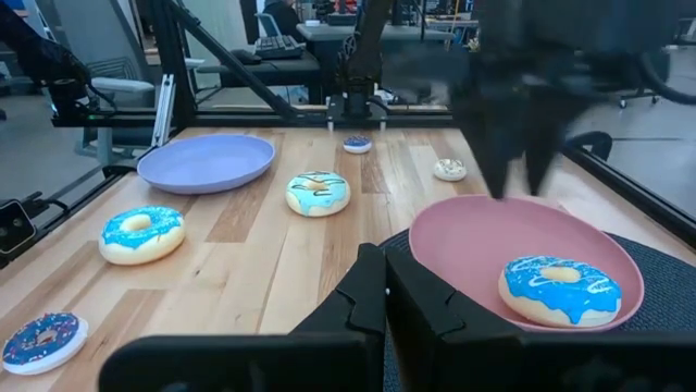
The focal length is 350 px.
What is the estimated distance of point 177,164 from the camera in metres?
0.544

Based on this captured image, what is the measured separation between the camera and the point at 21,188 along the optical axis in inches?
88.78

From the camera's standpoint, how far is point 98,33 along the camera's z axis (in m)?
1.668

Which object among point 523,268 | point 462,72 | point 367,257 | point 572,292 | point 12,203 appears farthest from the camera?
point 12,203

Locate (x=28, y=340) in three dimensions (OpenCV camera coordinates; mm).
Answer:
(-229, 101, 249)

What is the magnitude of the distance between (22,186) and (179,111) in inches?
93.88

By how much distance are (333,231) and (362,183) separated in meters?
0.128

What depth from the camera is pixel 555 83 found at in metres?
0.218

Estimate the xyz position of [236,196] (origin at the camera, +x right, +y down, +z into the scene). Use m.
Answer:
(-0.151, -0.001, 0.469)

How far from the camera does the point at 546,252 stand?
0.353m

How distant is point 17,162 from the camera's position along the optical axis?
2.617 metres

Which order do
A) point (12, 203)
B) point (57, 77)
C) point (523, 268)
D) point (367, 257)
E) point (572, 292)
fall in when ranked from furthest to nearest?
point (57, 77) > point (12, 203) > point (523, 268) > point (572, 292) > point (367, 257)

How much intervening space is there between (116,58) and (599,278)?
7.018 ft

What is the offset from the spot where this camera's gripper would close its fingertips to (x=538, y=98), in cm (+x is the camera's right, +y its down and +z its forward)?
(11.0, -8.2, 11.4)

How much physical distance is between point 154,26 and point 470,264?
2.206 feet

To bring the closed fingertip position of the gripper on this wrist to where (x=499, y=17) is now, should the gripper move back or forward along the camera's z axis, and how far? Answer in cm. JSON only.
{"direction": "forward", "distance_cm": 10.3}

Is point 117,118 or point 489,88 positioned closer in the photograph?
point 489,88

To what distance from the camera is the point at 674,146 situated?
2727 millimetres

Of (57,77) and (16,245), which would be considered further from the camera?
(57,77)

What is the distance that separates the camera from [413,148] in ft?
2.050

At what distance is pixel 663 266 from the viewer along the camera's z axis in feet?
1.126

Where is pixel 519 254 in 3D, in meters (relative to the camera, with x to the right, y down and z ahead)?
(0.169, 0.056, 0.350)

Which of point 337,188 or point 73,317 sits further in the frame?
point 337,188

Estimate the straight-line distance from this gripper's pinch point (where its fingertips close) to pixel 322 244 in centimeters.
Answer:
27.3

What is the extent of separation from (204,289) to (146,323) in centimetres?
5.2

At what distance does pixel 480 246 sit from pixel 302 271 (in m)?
0.180

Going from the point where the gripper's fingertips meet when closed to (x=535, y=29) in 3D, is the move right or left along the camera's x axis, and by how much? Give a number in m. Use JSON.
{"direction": "right", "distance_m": 0.097}
